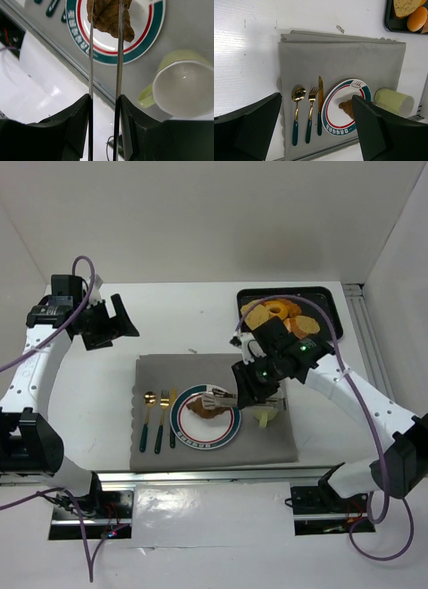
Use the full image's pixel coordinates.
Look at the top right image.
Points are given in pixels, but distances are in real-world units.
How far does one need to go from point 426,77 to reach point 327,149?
0.611 m

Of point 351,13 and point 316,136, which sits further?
point 316,136

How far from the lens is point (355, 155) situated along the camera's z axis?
0.554 metres

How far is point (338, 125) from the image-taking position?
0.448 m

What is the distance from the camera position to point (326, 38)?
0.347 meters

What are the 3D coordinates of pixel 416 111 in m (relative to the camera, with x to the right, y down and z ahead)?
(0.521, 0.162, 0.711)

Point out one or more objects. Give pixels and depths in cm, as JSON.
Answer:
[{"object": "spoon", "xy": [298, 95], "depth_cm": 34.7}]

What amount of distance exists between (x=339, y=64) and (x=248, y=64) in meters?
0.235

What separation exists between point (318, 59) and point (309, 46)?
0.042 meters

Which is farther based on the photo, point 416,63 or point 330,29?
point 416,63

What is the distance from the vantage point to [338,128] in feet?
1.469

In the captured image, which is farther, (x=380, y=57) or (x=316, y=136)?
(x=380, y=57)

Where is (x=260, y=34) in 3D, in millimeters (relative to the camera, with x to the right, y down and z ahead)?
(-131, -102, 284)

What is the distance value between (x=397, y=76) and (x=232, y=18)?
551 mm

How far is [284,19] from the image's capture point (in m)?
0.299

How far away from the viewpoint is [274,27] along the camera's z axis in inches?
11.50

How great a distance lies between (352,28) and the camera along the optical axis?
0.388 meters

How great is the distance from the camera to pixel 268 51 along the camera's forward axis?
299mm
